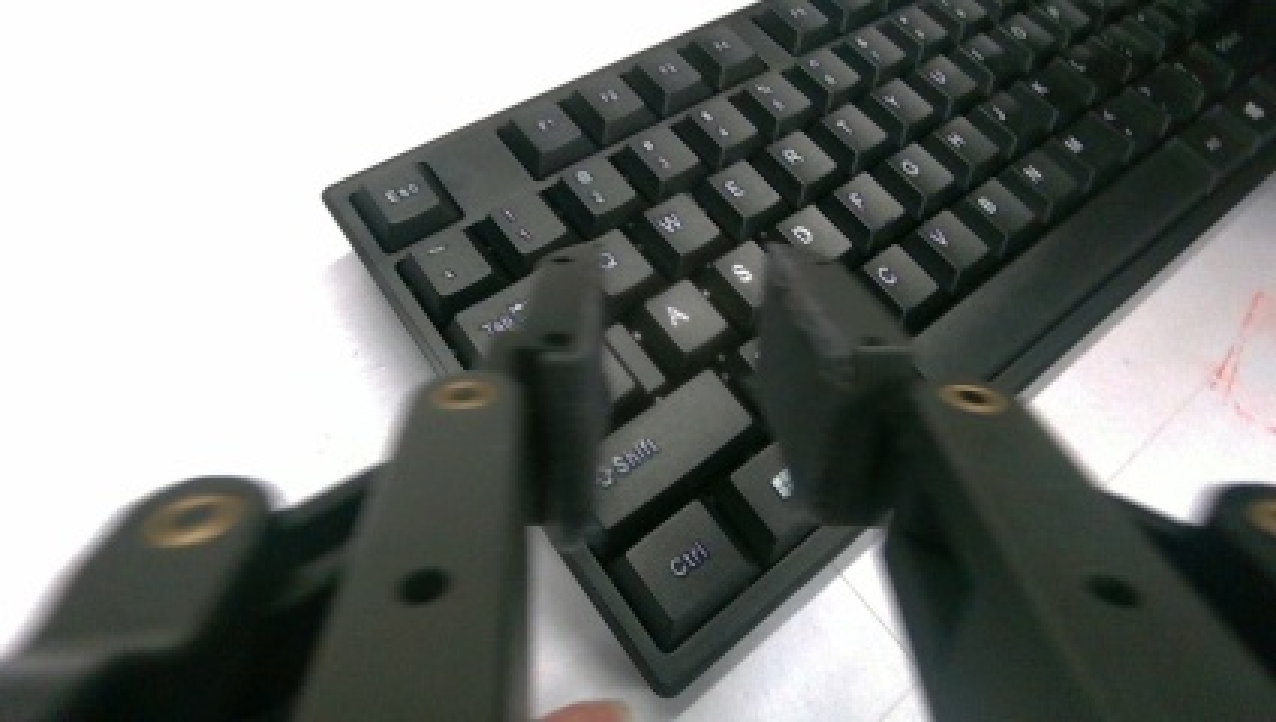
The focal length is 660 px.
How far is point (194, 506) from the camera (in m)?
0.062
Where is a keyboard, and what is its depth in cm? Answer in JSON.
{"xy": [994, 148], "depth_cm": 16.7}
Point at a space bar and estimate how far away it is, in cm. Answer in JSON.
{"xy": [985, 332], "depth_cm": 14.3}
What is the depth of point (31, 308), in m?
0.143
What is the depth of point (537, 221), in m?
0.142
